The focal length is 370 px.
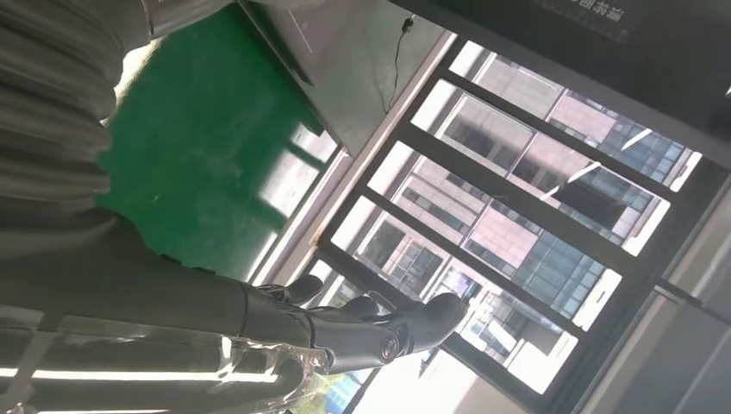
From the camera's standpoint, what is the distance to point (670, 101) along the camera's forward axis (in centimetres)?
38.0
